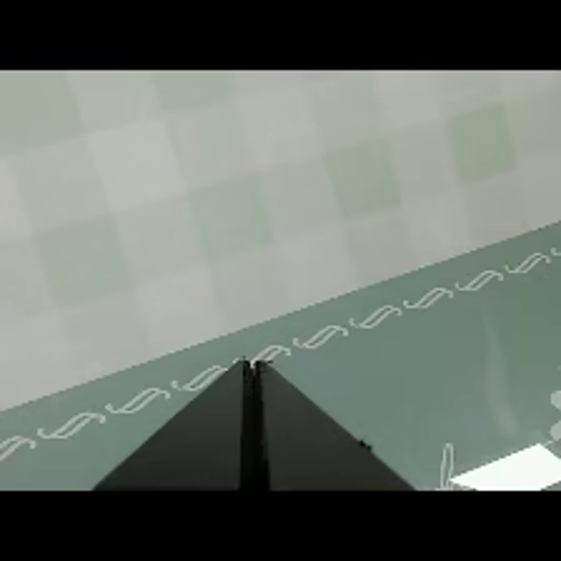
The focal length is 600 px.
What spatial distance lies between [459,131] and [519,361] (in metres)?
0.15

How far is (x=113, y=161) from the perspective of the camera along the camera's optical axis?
0.30 m

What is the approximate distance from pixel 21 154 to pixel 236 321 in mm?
136

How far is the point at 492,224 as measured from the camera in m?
0.36

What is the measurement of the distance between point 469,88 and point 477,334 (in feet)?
0.48

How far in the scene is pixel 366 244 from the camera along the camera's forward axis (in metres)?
0.34

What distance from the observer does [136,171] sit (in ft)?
1.00

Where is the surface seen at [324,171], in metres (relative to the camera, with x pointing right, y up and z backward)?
(0.035, 0.066, -0.333)

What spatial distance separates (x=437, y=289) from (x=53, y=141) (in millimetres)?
226

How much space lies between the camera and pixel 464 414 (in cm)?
36.6

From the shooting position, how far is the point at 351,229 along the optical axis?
0.34 metres

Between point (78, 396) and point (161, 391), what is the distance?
0.04 metres

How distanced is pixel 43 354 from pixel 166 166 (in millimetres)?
113

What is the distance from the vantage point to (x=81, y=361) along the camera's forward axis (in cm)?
30.4

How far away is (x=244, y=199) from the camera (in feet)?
1.05

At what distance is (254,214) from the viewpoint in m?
0.32

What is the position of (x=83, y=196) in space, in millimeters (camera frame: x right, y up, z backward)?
(-89, 47, -300)

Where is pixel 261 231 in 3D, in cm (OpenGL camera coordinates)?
(0.0, 3.2, -32.5)
